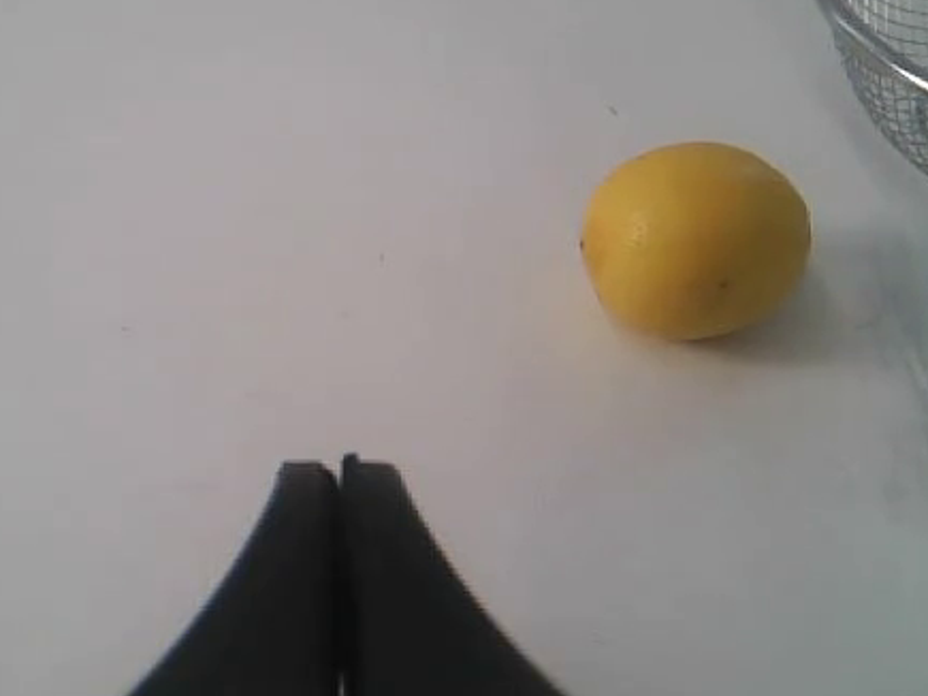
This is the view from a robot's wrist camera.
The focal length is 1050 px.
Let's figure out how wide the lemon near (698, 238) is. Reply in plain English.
I'd put it at 2.4 inches.
